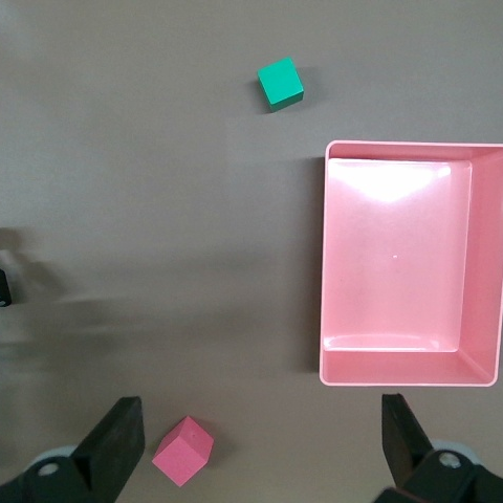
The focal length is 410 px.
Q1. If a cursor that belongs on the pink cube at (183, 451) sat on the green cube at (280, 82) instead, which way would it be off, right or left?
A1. right

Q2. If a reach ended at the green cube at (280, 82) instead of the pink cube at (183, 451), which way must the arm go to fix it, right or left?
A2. left

